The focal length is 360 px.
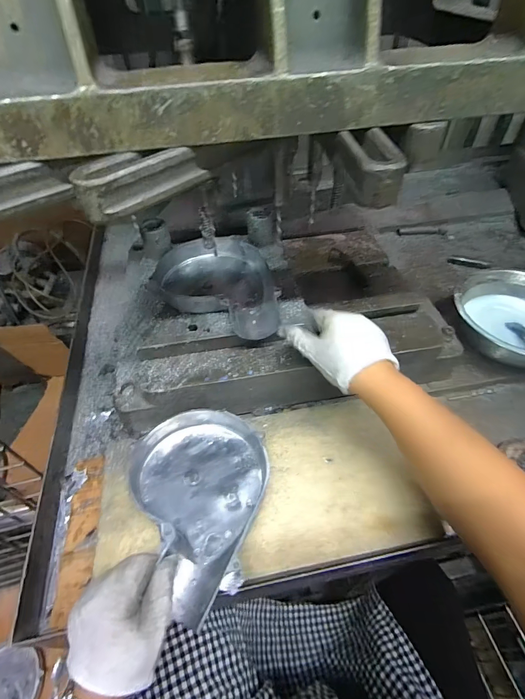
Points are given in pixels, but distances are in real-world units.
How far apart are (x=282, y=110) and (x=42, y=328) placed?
1.141 m

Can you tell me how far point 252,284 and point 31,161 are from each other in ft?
1.048

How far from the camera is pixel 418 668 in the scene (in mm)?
460

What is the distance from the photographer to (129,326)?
1.734ft

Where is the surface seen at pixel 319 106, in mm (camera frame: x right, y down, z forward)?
(38, -163, 242)

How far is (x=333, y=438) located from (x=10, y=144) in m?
0.406

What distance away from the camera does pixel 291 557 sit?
36.2 cm

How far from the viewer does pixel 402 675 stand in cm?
45.0

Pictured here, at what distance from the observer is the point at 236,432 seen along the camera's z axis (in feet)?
1.471

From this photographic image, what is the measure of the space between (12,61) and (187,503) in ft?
1.279

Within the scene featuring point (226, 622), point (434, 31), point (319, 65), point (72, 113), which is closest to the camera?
point (72, 113)

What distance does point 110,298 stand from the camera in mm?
699

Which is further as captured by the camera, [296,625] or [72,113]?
[296,625]

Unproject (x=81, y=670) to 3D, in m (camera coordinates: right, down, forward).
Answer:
(-0.141, 0.250, 0.281)

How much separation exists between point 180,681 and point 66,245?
1231 millimetres

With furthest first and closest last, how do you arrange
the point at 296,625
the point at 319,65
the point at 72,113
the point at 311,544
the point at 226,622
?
1. the point at 296,625
2. the point at 226,622
3. the point at 311,544
4. the point at 319,65
5. the point at 72,113

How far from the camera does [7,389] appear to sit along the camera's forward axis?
4.780ft

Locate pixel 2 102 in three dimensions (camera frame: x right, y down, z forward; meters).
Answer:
(-0.151, -0.143, 0.209)

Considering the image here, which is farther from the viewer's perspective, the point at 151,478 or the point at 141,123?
the point at 151,478

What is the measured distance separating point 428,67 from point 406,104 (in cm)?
2.3

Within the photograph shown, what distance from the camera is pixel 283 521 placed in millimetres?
382

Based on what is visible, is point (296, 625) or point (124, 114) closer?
point (124, 114)

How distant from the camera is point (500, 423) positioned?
518mm
